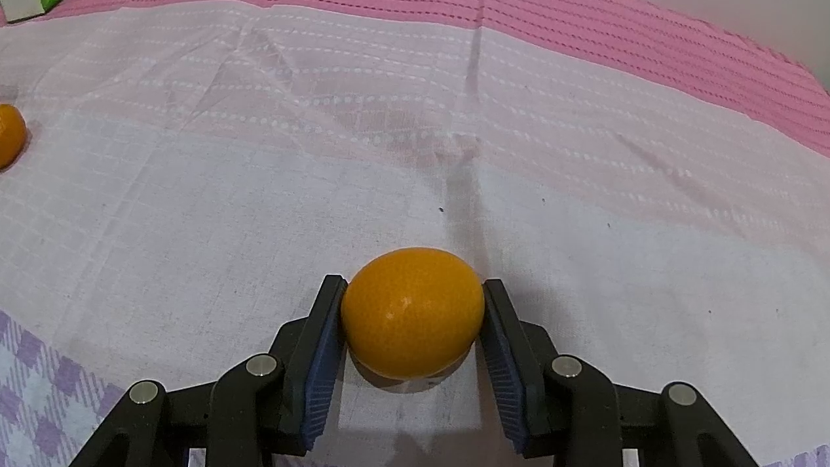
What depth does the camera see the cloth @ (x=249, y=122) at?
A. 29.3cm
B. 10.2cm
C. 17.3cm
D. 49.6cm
C
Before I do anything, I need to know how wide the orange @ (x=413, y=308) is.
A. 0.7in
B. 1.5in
B
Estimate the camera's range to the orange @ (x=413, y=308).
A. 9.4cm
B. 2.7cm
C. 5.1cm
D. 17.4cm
A
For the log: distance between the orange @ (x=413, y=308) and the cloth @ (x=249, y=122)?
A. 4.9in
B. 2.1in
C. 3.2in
A
